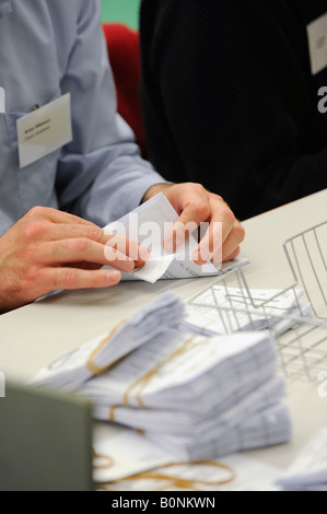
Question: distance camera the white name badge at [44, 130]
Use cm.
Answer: 115.6

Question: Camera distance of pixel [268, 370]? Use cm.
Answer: 70.2

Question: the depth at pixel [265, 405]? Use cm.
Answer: 70.2

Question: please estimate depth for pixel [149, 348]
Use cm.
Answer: 73.1

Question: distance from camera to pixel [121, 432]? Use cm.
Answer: 72.6

